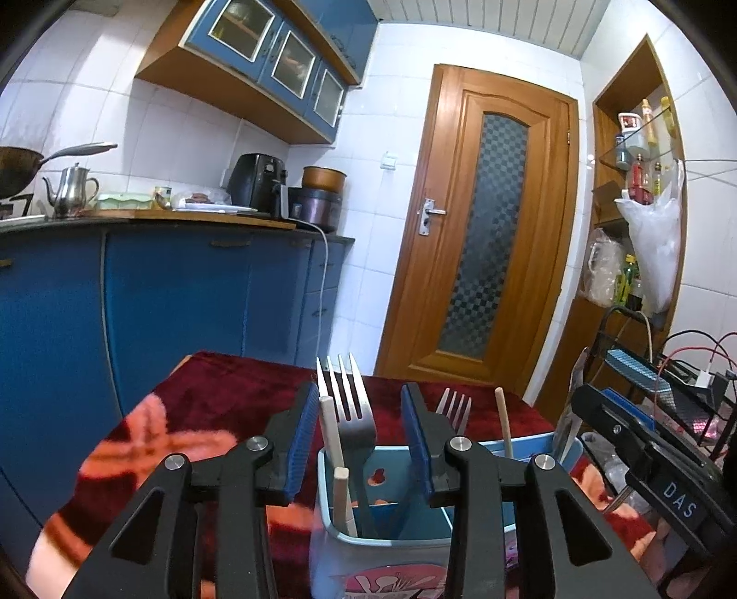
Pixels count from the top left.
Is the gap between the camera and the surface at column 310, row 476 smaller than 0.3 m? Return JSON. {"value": true}
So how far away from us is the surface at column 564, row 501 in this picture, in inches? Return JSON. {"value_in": 1.9}
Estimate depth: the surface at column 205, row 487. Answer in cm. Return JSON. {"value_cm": 6.0}
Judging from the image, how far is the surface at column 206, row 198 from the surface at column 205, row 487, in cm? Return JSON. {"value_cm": 97.3}
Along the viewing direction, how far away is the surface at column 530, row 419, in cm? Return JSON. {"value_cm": 37.0}
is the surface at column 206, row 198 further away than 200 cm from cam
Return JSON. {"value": false}
